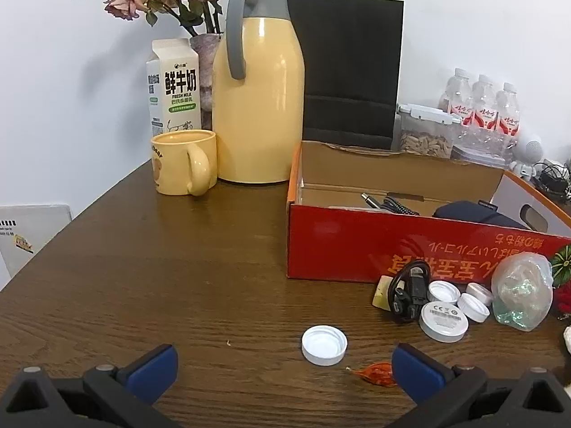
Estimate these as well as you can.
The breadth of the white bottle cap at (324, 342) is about 3.1 centimetres.
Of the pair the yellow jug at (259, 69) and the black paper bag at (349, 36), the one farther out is the black paper bag.
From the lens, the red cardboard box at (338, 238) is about 26.6 centimetres away.
